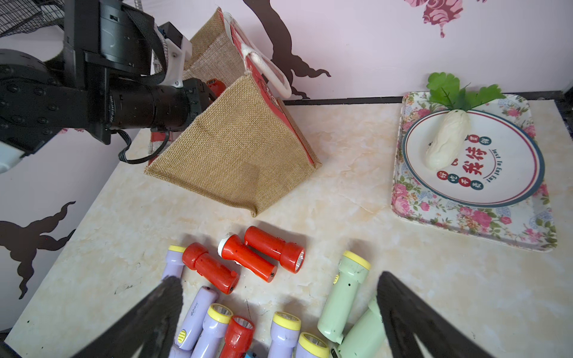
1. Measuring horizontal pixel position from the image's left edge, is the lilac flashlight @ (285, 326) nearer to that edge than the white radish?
yes
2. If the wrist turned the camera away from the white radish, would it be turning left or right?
left
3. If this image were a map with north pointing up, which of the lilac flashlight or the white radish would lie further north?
the white radish
